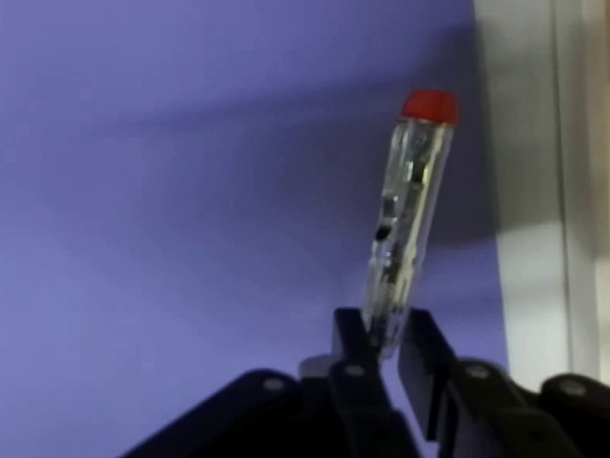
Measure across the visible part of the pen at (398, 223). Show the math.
Physical span ≈ 1.5 cm
Edges: (378, 218), (429, 231)
Apparent span = √((429 − 378)² + (231 − 218)²) = 53 px
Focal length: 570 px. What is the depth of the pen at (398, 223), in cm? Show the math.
Depth = focal length × physical span / apparent span = 570 × 1.5 / 53 = 16.1 cm
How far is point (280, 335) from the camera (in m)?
0.245
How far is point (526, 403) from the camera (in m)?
0.117
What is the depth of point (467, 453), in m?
0.116
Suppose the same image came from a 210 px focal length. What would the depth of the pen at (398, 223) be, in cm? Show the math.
Depth = focal length × physical span / apparent span = 210 × 1.5 / 53 = 5.9 cm
